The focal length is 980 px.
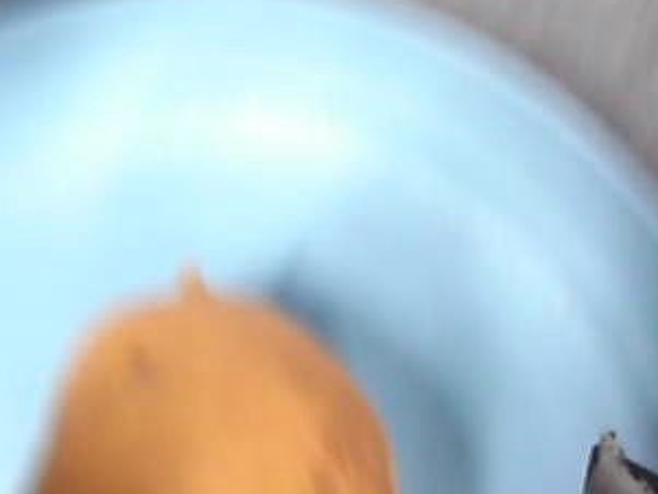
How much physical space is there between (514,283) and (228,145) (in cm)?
6.2

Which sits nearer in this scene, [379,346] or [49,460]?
[49,460]

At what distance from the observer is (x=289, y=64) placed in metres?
0.19

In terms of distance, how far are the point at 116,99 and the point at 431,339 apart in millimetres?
78

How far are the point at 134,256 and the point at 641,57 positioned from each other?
0.11 m

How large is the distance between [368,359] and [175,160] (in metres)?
0.06

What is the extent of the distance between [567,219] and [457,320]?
0.03 m

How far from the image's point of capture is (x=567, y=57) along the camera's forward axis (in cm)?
20.2

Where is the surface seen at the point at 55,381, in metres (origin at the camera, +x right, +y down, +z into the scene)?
(-0.053, 0.026, 0.186)

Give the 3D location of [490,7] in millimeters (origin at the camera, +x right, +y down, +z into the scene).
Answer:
(33, -49, 206)

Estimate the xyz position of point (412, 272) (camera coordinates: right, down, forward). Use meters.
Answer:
(0.016, 0.005, 0.187)

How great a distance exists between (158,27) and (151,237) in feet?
0.13

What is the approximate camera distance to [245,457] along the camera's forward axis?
12.6 centimetres

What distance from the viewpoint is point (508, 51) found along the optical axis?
0.667 feet

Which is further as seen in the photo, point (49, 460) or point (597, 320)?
point (597, 320)

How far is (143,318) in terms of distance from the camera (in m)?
0.14

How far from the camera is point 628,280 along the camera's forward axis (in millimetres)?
175

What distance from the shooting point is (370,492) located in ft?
0.44

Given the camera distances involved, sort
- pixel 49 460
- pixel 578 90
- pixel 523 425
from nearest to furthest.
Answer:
pixel 49 460 < pixel 523 425 < pixel 578 90

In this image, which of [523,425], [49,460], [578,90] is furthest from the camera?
[578,90]

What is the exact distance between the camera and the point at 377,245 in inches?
7.45

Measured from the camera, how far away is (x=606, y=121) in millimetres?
197
